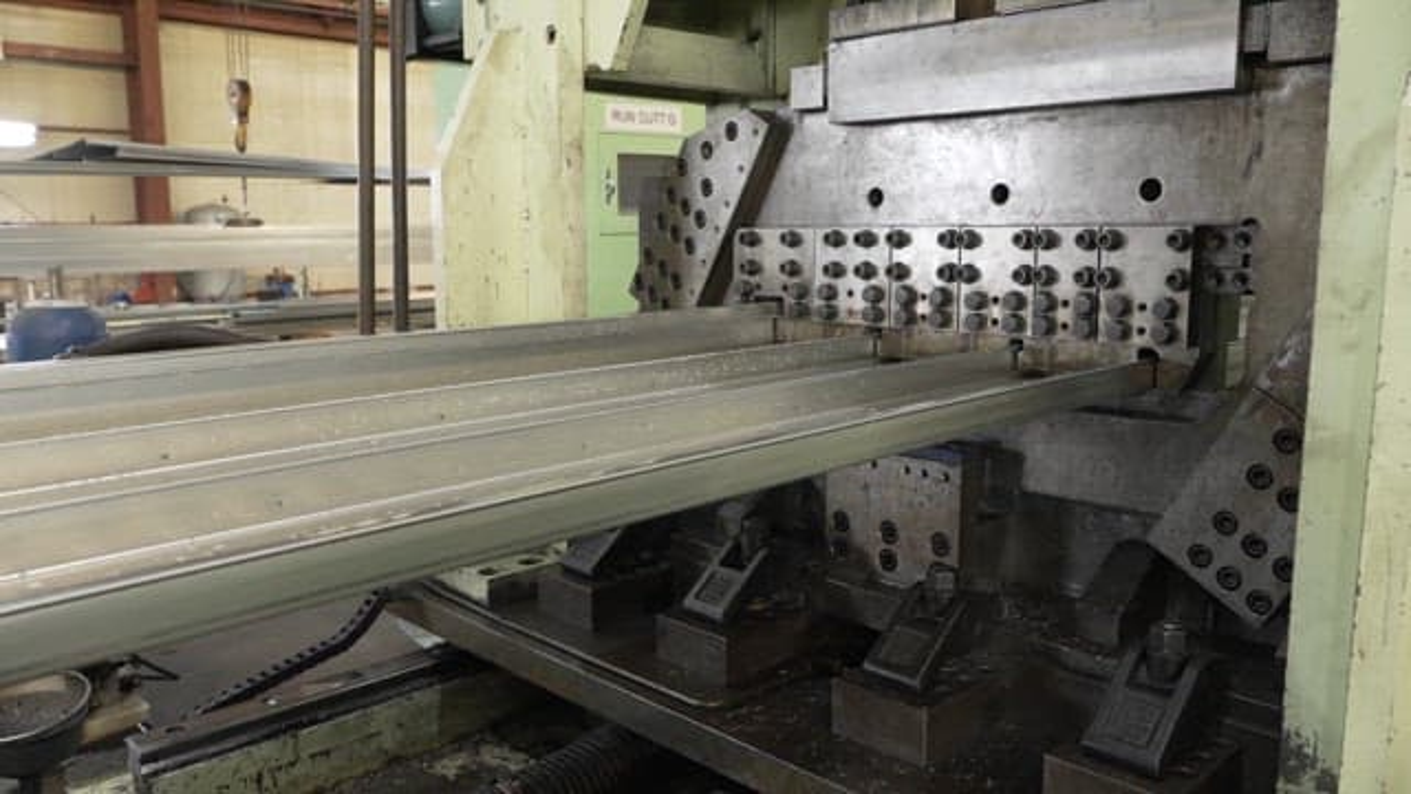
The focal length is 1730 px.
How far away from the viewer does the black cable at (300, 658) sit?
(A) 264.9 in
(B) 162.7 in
B
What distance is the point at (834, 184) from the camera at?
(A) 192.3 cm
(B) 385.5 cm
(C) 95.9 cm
B
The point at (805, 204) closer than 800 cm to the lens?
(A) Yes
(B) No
A
